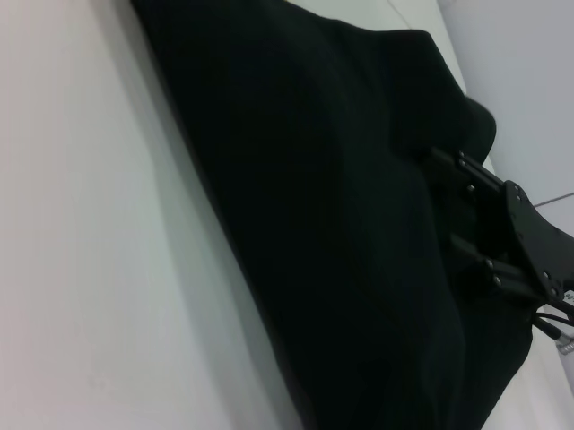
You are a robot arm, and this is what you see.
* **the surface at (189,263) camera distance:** 0.175 m.
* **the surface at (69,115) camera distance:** 0.151 m.
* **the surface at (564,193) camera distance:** 0.826 m.
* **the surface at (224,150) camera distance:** 0.199 m.
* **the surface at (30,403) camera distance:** 0.115 m.
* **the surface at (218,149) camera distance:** 0.199 m.
